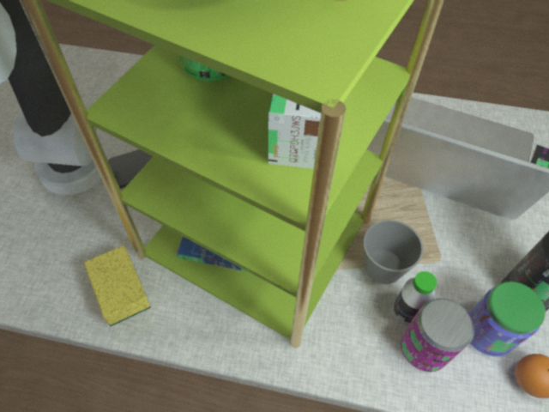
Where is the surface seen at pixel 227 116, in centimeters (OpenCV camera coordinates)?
(-5.3, -10.1, 56.7)

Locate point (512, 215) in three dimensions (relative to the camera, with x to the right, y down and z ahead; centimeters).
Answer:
(40.9, 1.7, 88.6)

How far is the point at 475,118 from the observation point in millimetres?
1018

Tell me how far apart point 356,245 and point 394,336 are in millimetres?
163

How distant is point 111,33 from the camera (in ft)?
7.193

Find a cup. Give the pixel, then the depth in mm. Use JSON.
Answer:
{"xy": [391, 251], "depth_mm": 858}

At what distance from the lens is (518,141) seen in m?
0.988

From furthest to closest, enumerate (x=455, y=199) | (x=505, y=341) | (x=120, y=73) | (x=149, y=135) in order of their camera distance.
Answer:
(x=120, y=73)
(x=455, y=199)
(x=505, y=341)
(x=149, y=135)

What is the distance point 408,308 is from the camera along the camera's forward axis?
0.746 meters

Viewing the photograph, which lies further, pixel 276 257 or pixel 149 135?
pixel 276 257

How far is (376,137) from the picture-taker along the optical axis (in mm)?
826

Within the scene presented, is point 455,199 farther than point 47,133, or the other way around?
point 455,199

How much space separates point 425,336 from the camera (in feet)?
2.219

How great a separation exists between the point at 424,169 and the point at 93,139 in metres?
0.539

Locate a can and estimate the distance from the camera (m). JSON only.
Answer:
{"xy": [437, 335], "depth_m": 0.675}

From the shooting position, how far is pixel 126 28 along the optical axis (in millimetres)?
400

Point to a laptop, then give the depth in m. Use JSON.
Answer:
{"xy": [465, 161], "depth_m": 0.781}

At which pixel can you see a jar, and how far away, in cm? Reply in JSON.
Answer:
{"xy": [506, 318], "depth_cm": 69.1}

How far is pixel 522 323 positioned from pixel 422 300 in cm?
12.9

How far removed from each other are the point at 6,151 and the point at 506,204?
93.0 centimetres

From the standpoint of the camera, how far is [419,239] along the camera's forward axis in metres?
0.794
